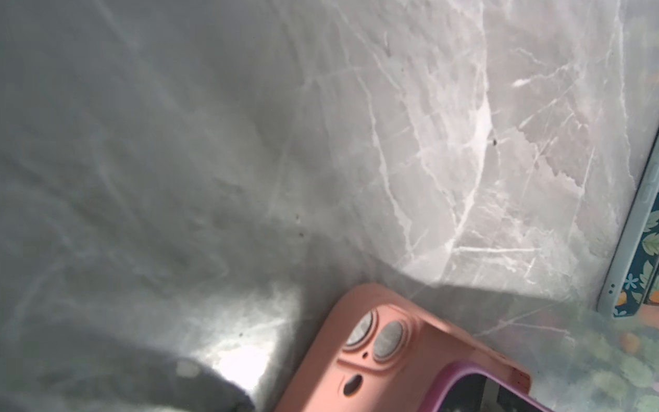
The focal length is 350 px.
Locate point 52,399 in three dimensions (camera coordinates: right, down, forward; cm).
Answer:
(-5.3, 3.6, 7.3)

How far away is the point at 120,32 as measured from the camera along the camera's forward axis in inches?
2.61

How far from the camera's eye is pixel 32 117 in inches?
2.49

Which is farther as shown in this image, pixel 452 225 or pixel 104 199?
pixel 452 225

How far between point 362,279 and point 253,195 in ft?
0.14

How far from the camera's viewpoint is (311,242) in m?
0.10

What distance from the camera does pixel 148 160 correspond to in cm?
7.2

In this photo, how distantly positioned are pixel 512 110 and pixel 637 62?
118mm

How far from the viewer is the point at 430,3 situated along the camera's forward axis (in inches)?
3.86

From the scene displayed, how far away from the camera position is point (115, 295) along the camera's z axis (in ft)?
0.24

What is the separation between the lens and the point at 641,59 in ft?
0.59

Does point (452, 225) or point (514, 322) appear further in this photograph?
point (514, 322)

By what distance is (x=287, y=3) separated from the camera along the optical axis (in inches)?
3.11

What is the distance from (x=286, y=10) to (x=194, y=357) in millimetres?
77

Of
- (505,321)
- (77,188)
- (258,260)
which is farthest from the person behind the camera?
(505,321)

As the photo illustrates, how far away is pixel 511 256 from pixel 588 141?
7.4 centimetres

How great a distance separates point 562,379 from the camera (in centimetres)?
22.8

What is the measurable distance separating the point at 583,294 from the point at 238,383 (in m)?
0.23

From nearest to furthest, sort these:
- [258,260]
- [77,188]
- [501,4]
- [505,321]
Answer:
1. [77,188]
2. [258,260]
3. [501,4]
4. [505,321]

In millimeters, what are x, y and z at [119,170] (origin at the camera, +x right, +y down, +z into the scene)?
(-38, -6, 70)

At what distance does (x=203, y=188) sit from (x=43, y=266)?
1.16 inches

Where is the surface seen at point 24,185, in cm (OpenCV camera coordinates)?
(-5.0, -0.3, 6.4)

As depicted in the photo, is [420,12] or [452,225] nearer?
[420,12]
